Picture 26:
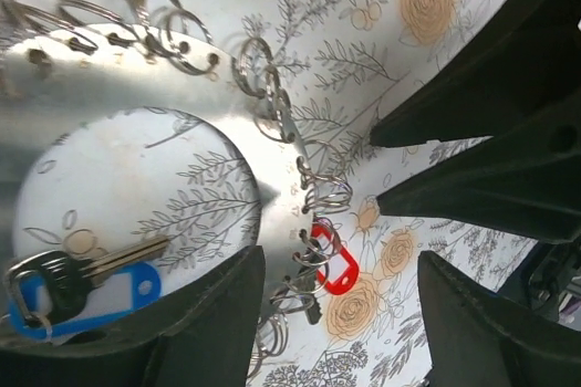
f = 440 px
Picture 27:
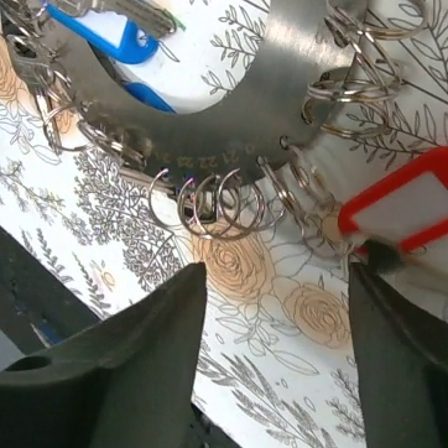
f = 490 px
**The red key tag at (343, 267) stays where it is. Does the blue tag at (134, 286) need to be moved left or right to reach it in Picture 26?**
Right

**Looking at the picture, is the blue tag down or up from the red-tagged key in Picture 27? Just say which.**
Up

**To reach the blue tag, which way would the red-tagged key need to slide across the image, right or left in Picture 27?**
Left

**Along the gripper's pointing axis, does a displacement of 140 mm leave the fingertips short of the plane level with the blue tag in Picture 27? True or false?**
False

